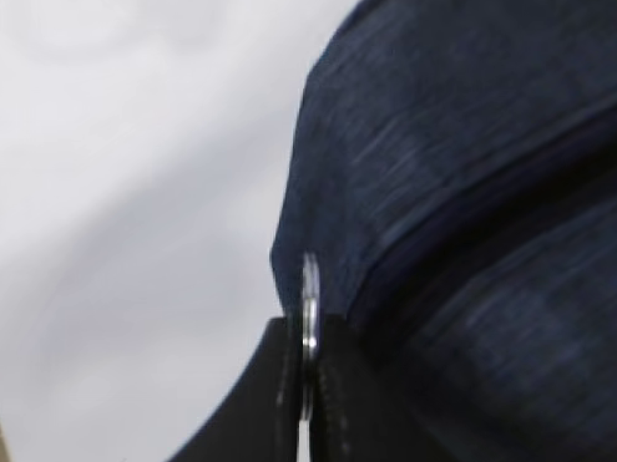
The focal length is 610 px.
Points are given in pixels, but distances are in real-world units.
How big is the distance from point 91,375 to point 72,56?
257 mm

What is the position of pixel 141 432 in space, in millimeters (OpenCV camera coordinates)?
(-78, 95, 289)

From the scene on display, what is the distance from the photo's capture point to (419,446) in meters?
0.075

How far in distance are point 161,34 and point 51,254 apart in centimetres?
19.3

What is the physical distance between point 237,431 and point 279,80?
356 millimetres

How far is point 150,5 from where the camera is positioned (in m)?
0.477

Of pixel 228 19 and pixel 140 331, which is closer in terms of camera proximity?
pixel 140 331

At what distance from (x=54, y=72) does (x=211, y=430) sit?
0.429 metres

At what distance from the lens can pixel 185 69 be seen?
1.409 feet

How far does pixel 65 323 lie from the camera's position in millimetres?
328

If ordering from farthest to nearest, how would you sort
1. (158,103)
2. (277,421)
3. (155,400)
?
(158,103) → (155,400) → (277,421)

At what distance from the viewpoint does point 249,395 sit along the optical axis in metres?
0.087

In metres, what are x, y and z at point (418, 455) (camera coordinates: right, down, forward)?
(0.013, 0.026, 0.073)

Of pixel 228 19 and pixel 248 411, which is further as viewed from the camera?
pixel 228 19

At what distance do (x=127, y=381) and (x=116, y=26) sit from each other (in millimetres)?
288

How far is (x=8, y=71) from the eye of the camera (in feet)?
1.490

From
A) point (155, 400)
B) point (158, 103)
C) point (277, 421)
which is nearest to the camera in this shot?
point (277, 421)

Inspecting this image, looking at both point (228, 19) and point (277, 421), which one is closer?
point (277, 421)

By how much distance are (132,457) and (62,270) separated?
118mm

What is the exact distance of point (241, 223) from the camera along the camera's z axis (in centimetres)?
34.8

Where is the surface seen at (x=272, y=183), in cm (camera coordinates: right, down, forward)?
(-2.1, -2.8, 36.1)

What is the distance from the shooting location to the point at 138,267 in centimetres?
34.1

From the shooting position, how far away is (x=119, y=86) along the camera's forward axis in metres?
0.429
